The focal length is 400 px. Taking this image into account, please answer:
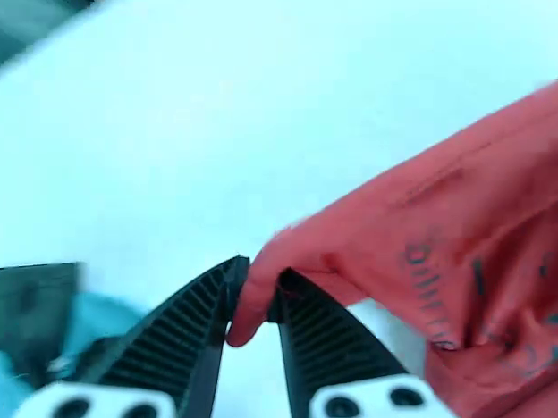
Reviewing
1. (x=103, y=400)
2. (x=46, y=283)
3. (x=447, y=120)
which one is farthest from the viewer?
(x=46, y=283)

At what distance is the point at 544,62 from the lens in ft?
0.828

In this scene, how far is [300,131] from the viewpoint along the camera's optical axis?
0.293 metres

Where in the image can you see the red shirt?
(437, 246)

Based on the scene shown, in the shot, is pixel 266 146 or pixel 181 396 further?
pixel 266 146

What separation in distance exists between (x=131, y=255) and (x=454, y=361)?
0.805ft

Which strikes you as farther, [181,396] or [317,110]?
[317,110]

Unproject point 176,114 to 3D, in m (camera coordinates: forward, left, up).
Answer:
(0.322, 0.082, 0.075)

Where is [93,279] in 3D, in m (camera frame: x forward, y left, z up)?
(0.336, 0.154, -0.058)

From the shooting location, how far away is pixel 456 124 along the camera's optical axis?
0.265 m

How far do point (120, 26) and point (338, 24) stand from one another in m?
0.184

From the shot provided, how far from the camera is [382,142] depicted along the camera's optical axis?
277 millimetres

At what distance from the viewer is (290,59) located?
297 mm

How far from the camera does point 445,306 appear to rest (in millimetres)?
234

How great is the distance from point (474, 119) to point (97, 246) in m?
0.301

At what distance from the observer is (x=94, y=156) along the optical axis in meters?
0.341

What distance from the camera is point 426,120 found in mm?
270

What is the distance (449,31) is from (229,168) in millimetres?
177
